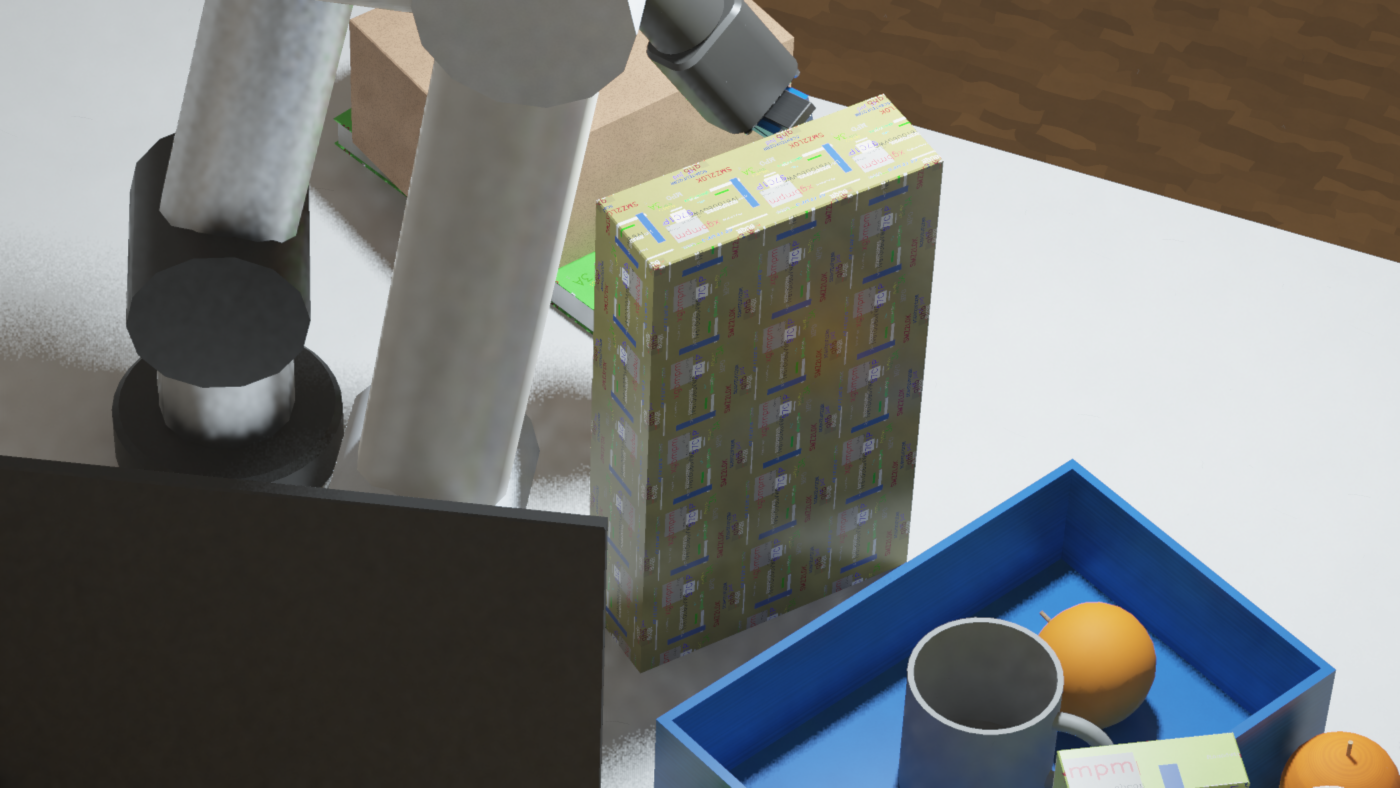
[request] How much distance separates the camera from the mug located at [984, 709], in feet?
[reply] 8.3 feet
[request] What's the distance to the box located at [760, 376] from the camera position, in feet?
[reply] 8.0 feet
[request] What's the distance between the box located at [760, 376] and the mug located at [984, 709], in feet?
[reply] 0.8 feet
